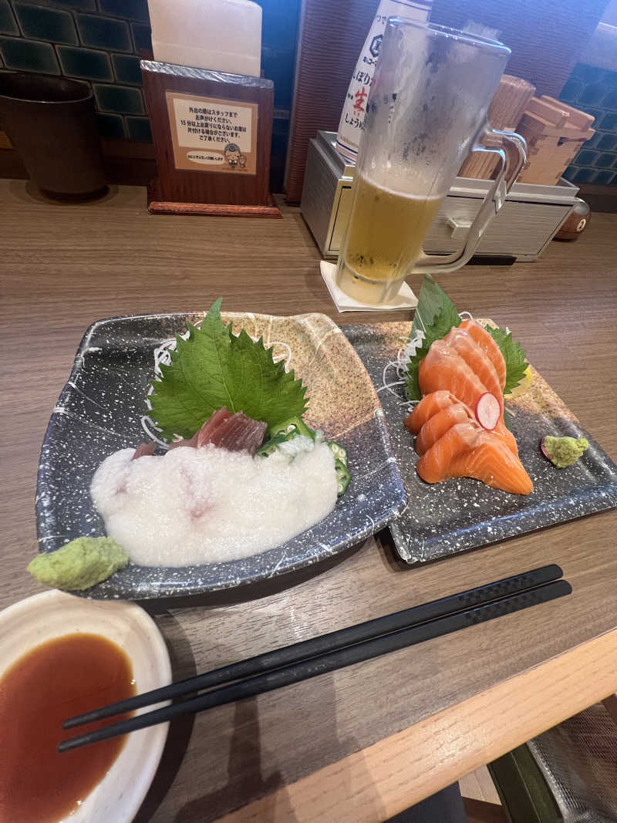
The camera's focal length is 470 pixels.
Judging by the image, how wide do you think the black speckled rectangular plate at (118, 426) is?
(A) 3.9 in
(B) 6.6 in
(B) 6.6 in
What is the true length of the glass beer mug at (422, 153), not its size in pixels?
(A) 22.0 in
(B) 12.3 in
(C) 39.7 in
(D) 6.8 in
(D) 6.8 in
What's the end-to-end length of the black chopstick at (329, 662)?
(A) 14.1 in
(B) 8.3 in
(B) 8.3 in
Which of these is closer to the viewer: the black speckled rectangular plate at (118, 426) or the pair of chopsticks at (329, 651)?
(A) the black speckled rectangular plate
(B) the pair of chopsticks
(B) the pair of chopsticks
What is the distance between the camera and the black chopstick at (329, 662)?
(A) 7.1 in
(B) 4.3 in
(A) 7.1 in
What's the biggest dimension of the pair of chopsticks at (329, 651)?
(A) 8.4 in
(B) 4.6 in
(A) 8.4 in
Distance of the glass beer mug at (422, 153) from the lens?
(A) 11.0 in
(B) 4.5 in
(C) 7.1 in
(A) 11.0 in
